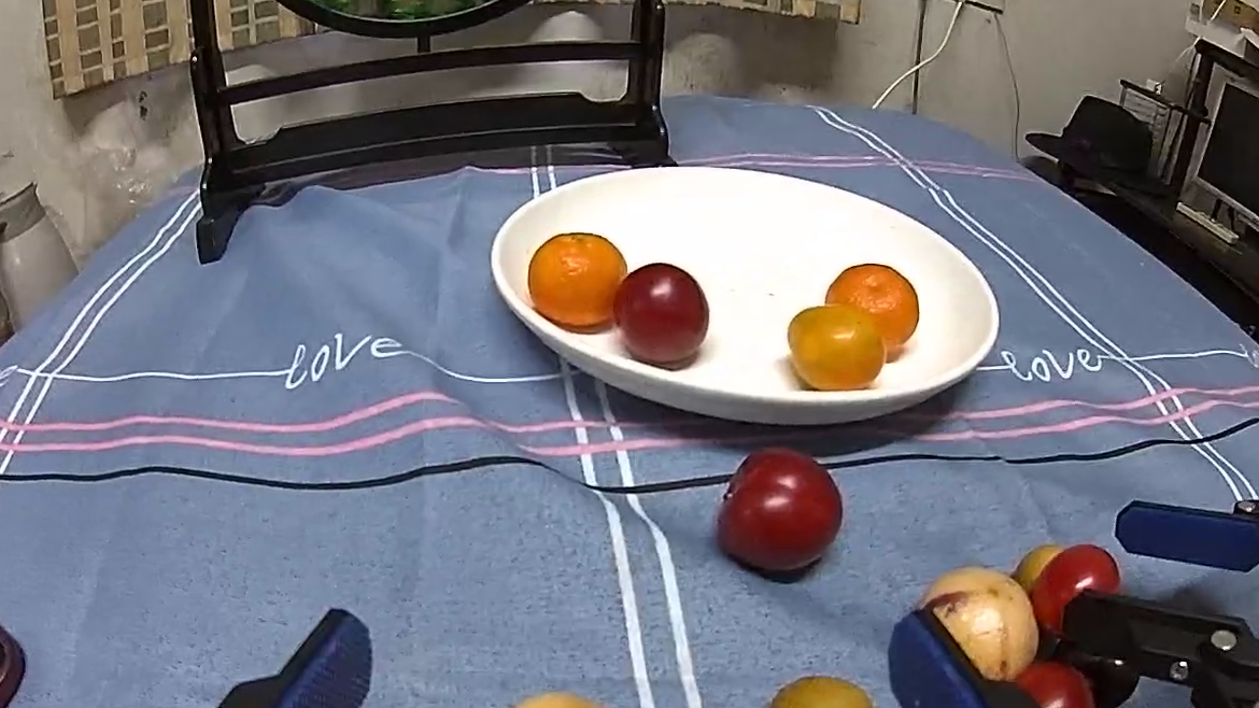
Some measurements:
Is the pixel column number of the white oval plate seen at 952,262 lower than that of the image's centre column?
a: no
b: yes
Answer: a
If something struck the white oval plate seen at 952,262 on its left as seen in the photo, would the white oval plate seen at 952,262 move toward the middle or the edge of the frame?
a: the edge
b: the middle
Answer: a
